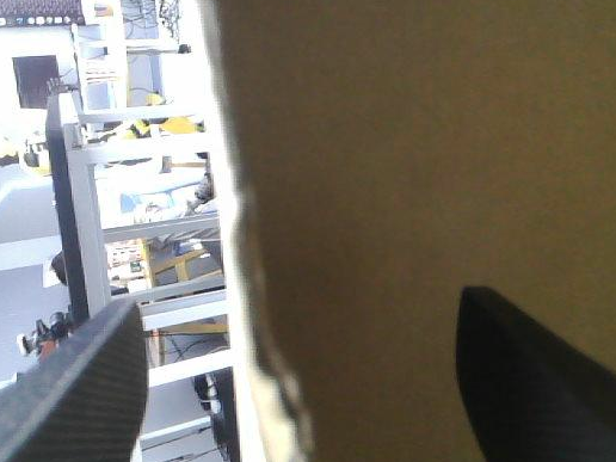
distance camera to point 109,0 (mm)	3327
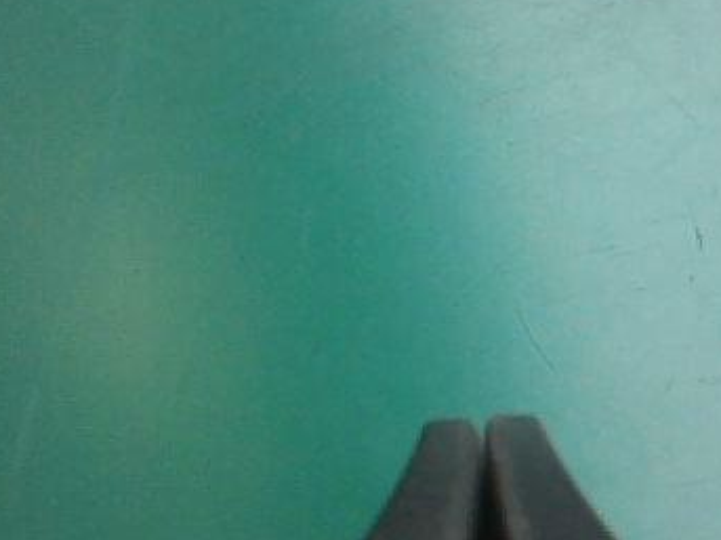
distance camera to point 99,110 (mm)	330
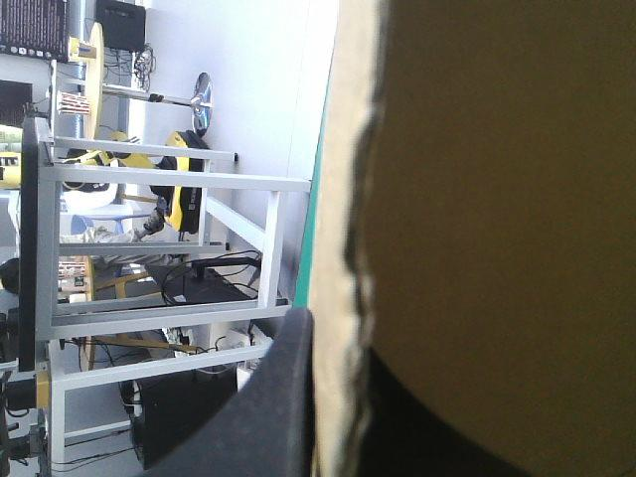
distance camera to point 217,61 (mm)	3446
